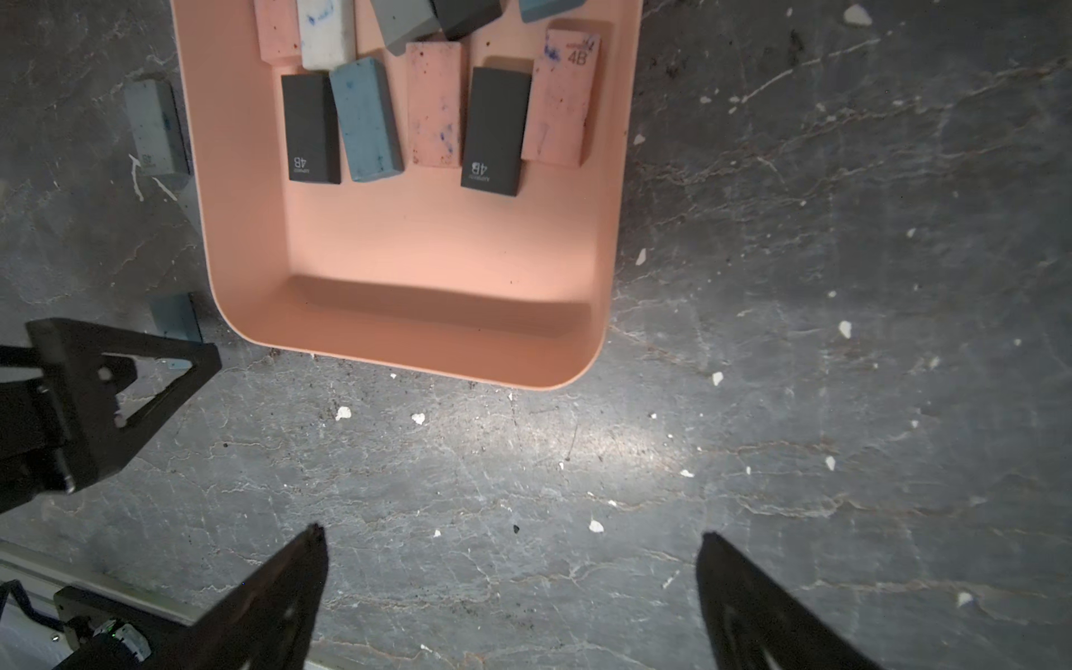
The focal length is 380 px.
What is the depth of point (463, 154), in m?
0.172
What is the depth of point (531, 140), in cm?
16.0
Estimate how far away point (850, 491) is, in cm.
17.1
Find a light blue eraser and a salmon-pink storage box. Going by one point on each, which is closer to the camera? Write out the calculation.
Light blue eraser: at (359, 80), depth: about 17.2 cm
Salmon-pink storage box: at (411, 271), depth: about 19.9 cm
Depths: 17.2 < 19.9
Closer: light blue eraser
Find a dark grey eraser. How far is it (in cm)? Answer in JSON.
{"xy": [151, 99], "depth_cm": 20.7}
